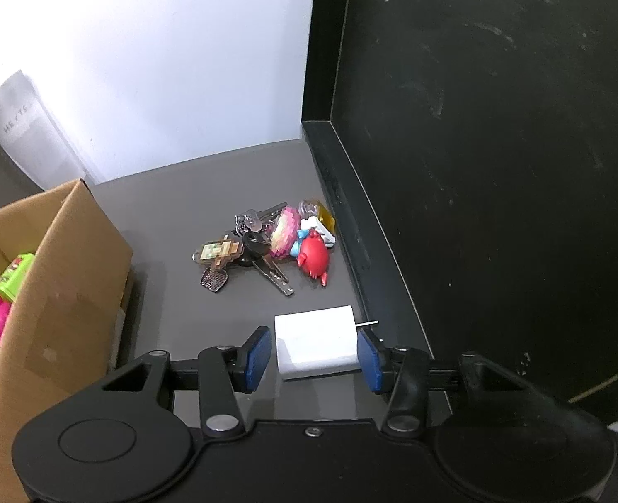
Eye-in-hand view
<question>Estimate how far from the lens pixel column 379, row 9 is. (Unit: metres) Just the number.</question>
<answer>0.184</answer>
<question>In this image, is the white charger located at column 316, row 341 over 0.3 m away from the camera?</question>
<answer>Nope</answer>
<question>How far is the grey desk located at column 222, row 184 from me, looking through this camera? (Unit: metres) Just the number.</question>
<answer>0.302</answer>
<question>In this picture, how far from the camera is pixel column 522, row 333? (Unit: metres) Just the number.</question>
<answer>0.104</answer>
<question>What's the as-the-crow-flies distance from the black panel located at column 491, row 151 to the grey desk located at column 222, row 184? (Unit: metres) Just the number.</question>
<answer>0.255</answer>
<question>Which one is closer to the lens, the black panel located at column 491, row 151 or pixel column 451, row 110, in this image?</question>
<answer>black panel located at column 491, row 151</answer>
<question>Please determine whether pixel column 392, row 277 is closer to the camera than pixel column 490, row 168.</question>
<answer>Nope</answer>
